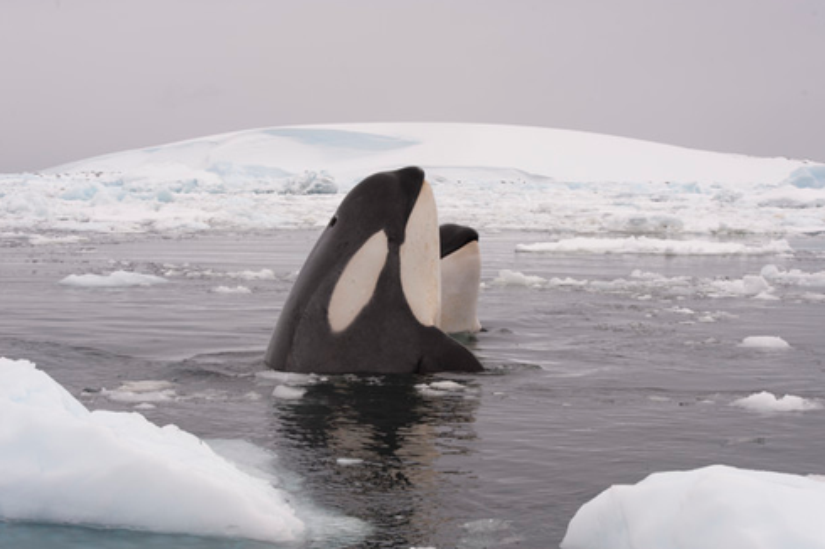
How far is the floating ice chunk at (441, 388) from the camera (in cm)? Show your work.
Opposite edges: (415, 388), (468, 387)
True size ≈ 35.4 cm
Apparent size = √((468 − 415)² + (388 − 387)²) = 53 px
Focal length ≈ 1090 px
Distance from the camera = focal length × true size / apparent size = 1090 × 35.4 / 53 = 728.0 cm
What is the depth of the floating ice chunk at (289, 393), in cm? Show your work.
Opposite edges: (272, 390), (304, 395)
True size ≈ 20.7 cm
Apparent size = √((304 − 272)² + (395 − 390)²) = 32 px
Distance from the camera = focal length × true size / apparent size = 1090 × 20.7 / 32 = 705.1 cm
